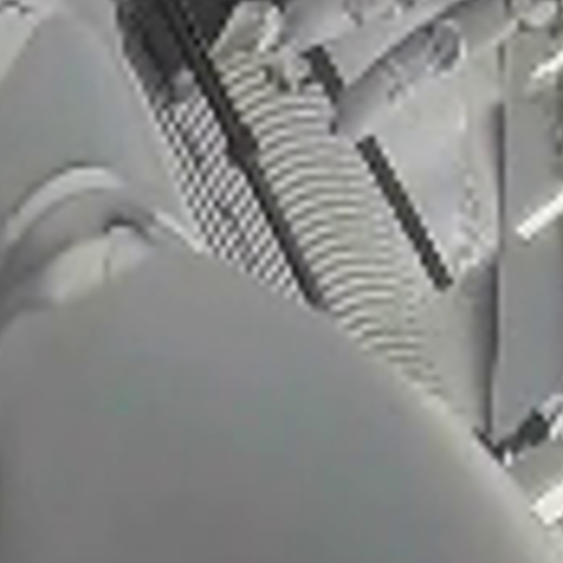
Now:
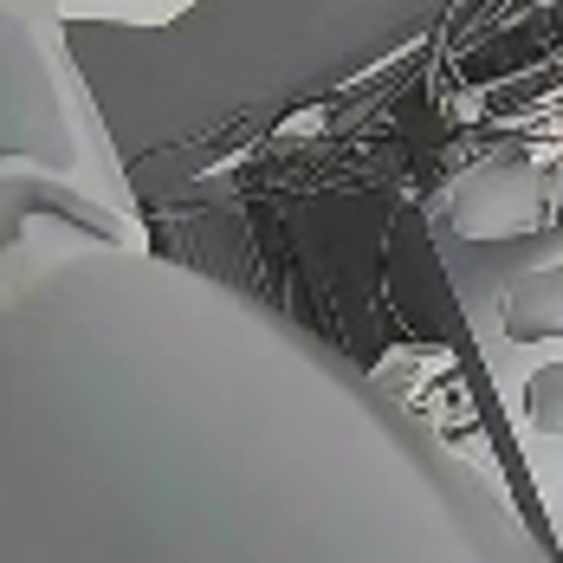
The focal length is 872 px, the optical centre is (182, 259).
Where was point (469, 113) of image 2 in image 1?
out of view
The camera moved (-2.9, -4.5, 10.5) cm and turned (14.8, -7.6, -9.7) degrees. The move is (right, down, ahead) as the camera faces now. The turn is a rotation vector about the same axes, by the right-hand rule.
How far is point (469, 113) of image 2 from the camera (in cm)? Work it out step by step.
Match in image 1: out of view, so can't triangulate
Estimated depth: about 67.2 cm
